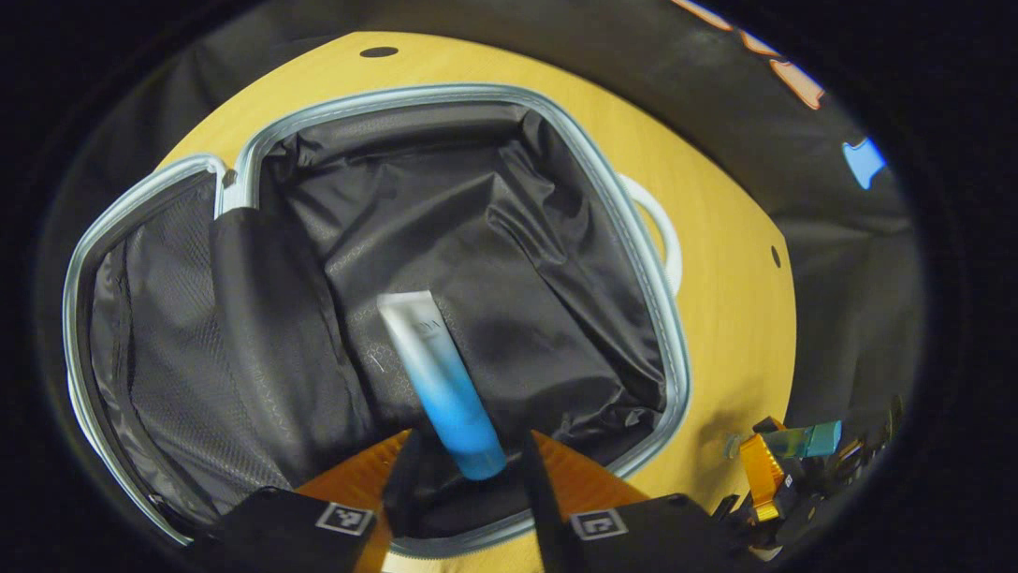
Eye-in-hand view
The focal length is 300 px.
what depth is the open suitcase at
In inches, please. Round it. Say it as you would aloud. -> eight inches
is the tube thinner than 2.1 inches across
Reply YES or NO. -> YES
